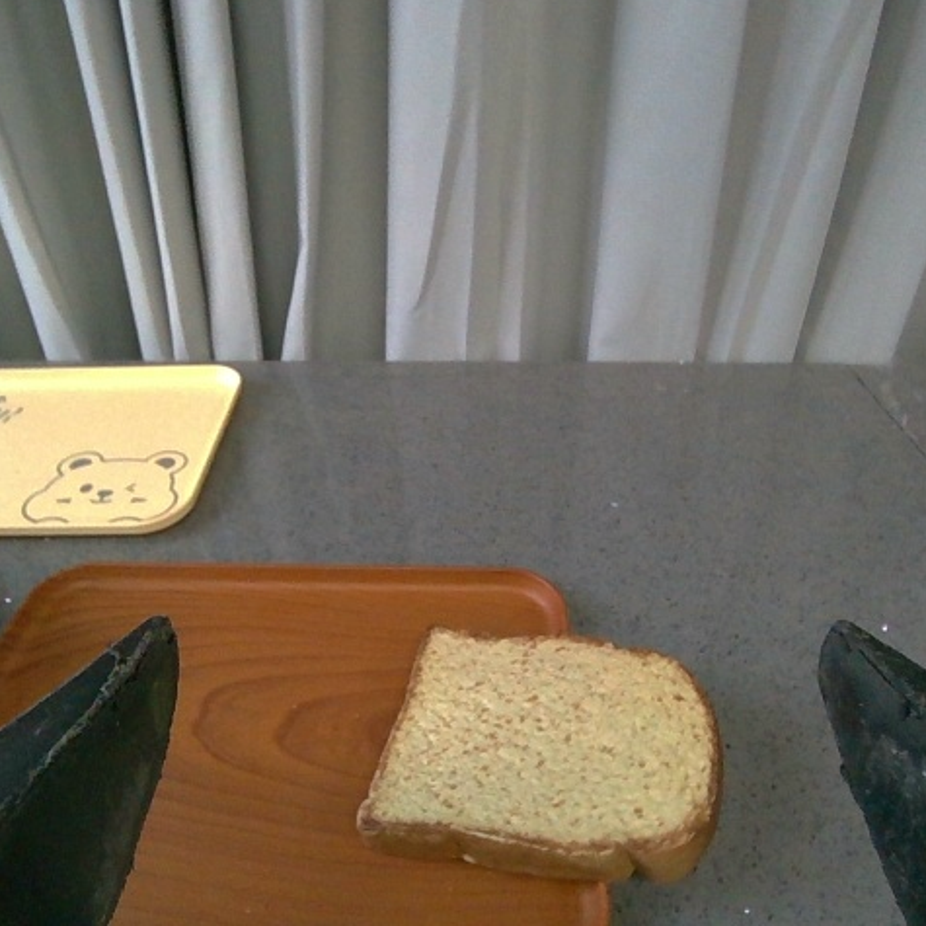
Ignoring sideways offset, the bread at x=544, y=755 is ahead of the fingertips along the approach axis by 15.0 centimeters.
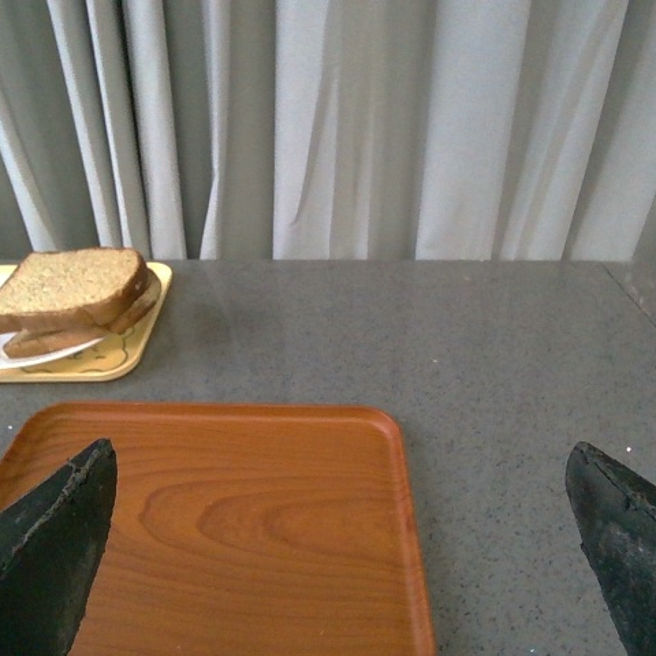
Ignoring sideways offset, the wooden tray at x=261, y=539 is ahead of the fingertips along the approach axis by 16.9 centimeters.
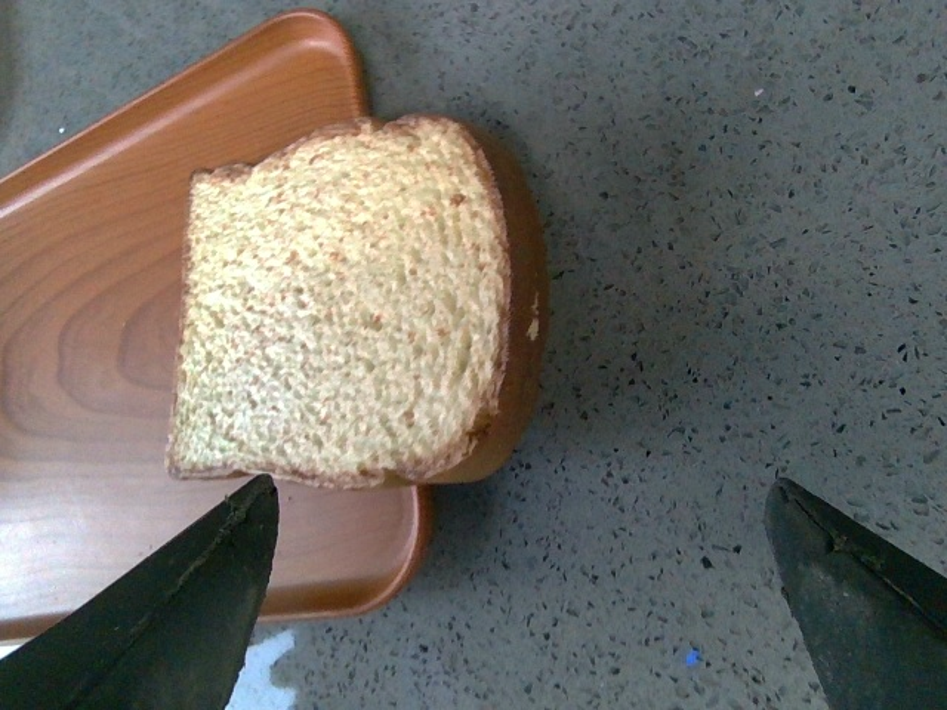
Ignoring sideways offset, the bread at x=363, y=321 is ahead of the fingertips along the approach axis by 7.5 centimeters.
